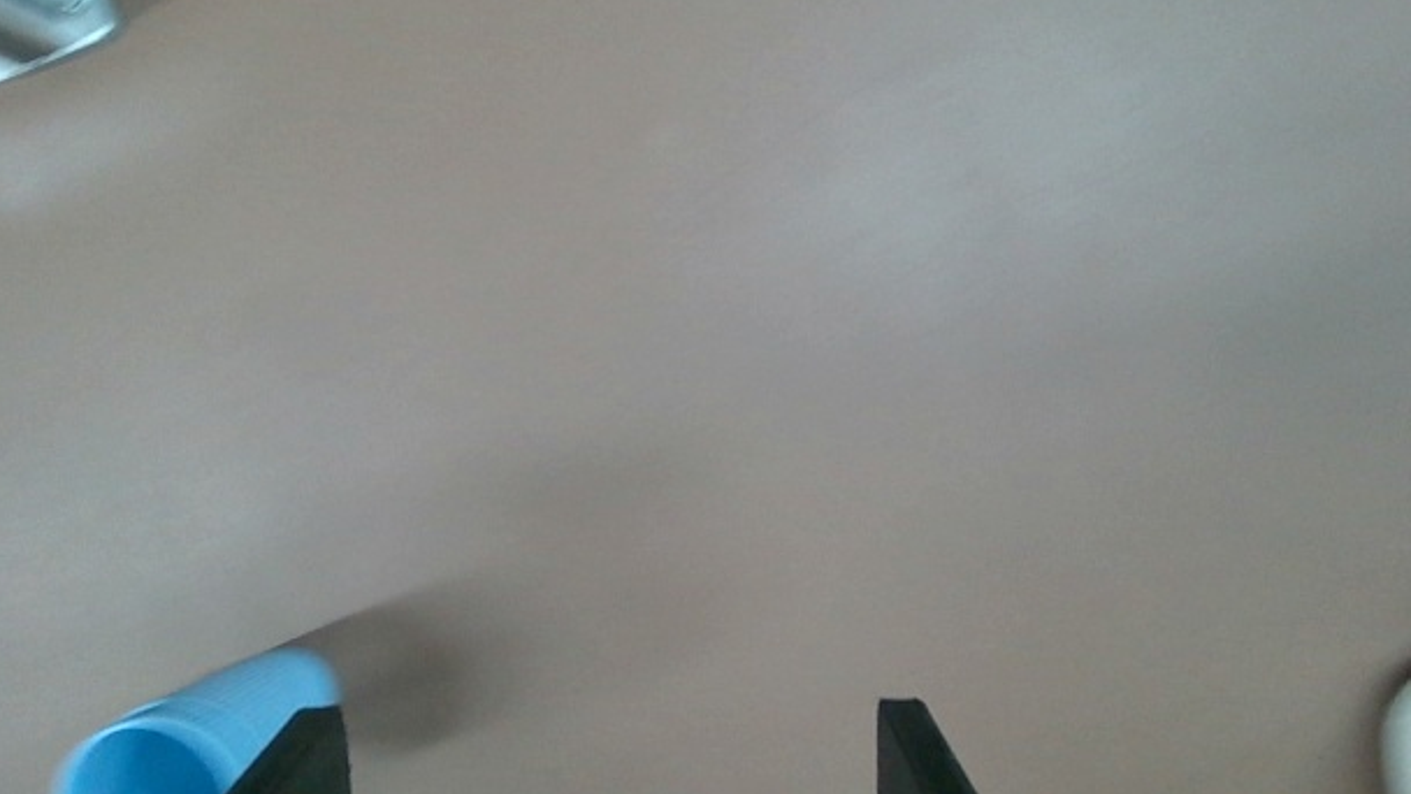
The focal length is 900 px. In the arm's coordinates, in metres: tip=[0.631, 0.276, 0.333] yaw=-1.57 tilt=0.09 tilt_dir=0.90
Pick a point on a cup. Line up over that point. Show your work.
Cup: at (147, 762)
Going straight down, the gripper lands at: (694, 464)
Error right in the image ≈ -0.248 m
Error up in the image ≈ -0.121 m
Image right, in the arm's axes = (cos(yaw), sin(yaw)) = (cos(-1.57), sin(-1.57)) = (0.001, -1.000)
Image up, in the arm's axes = (-sin(yaw), cos(yaw)) = (1.000, 0.001)
Move = error right × image right + error up × image up = -0.248 × (0.001, -1.000) + (-0.121) × (1.000, 0.001) = (-0.121, 0.248) m
New position = tip + move = (0.631, 0.276) + (-0.121, 0.248) = (0.510, 0.524) m
Distance to move = √((-0.121)² + 0.248²) = 0.276 m
Lined up to begin with (within 0.02 m)? 0.276 ≥ 0.02, so no
